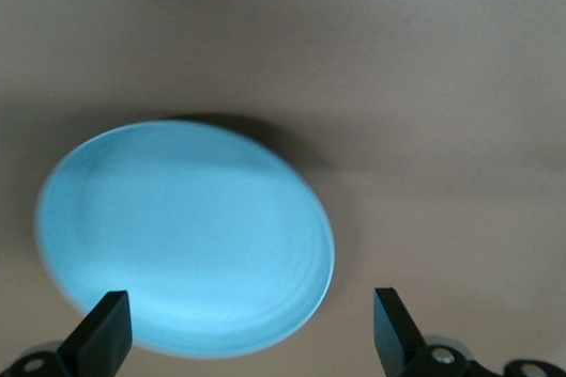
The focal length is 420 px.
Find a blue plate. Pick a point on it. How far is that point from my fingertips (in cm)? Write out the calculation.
Where the fingertips would meet: pixel (253, 294), depth ≈ 16.4 cm
Blue plate: pixel (182, 214), depth ≈ 29.5 cm
Forward = object depth − fingertip depth = 29.5 − 16.4 = 13.1 cm
Right of the fingertips ≈ -5.9 cm
Down from the fingertips ≈ -0.9 cm
Distance = √(forward² + right² + down²) = √(13.1² + (-5.9)² + (-0.9)²) = 14.4 cm
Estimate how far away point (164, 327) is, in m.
0.332
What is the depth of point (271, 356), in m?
0.358
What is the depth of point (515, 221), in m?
0.285
